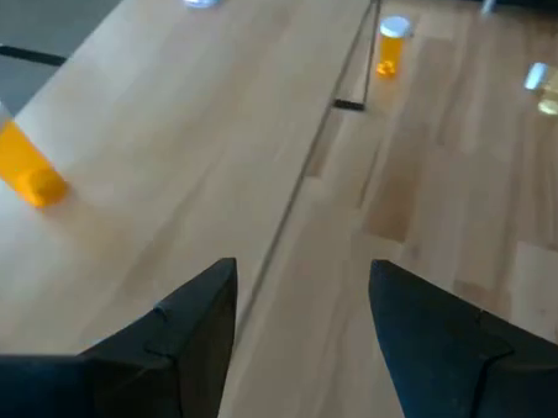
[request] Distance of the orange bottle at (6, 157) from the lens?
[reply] about 19.1 cm
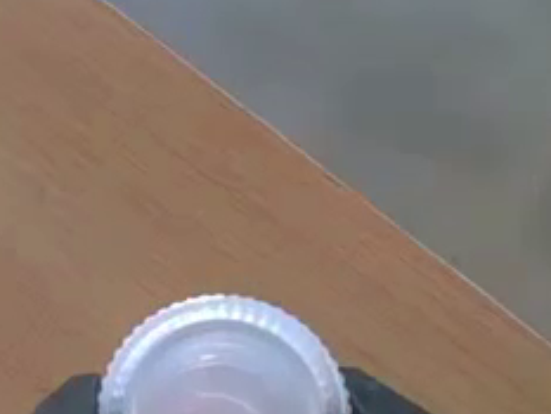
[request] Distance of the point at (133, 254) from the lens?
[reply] about 16.2 cm
